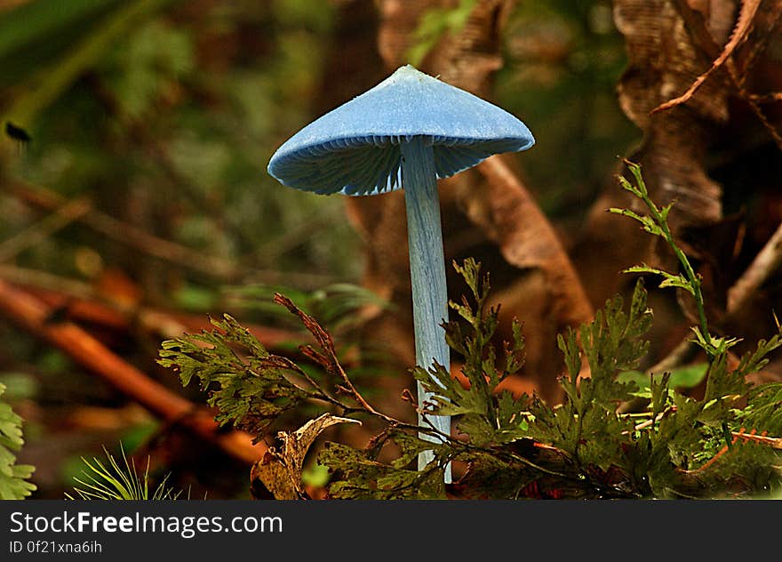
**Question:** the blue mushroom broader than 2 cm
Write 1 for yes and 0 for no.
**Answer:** 1

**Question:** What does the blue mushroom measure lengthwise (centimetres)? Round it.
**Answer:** 6 cm.

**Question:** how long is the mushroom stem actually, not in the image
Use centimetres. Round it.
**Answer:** 5 cm.

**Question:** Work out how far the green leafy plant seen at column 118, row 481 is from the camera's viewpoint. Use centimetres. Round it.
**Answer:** 19 cm.

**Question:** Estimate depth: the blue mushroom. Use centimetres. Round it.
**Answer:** 18 cm.

